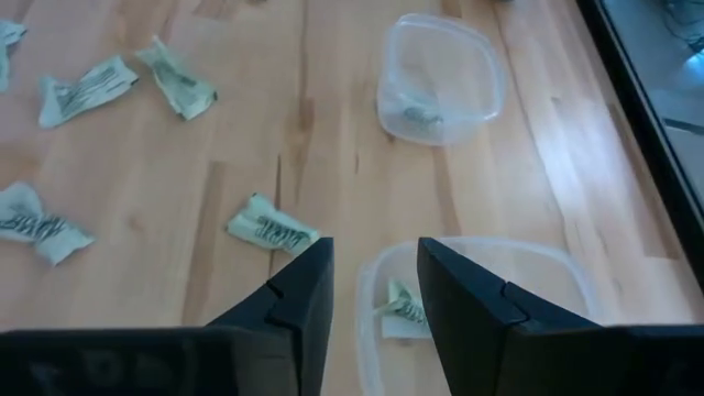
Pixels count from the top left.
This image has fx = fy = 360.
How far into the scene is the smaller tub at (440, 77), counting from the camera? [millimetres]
323 millimetres

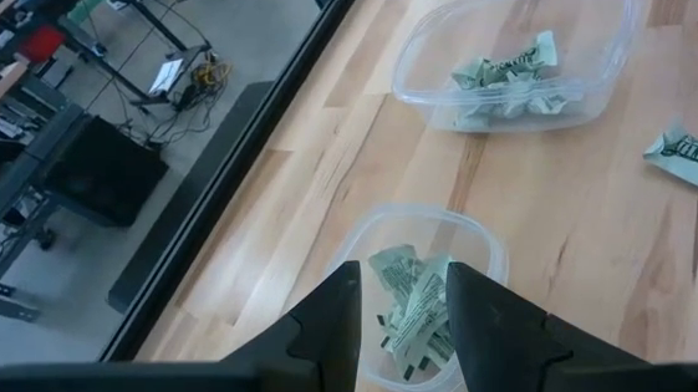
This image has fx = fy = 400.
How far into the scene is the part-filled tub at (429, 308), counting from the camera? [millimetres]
188 millimetres

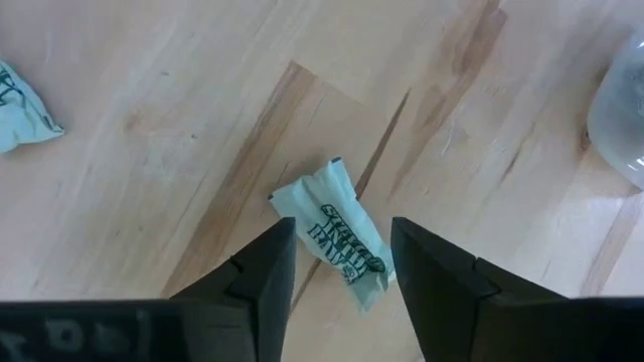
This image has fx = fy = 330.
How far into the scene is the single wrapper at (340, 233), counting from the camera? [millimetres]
117 millimetres

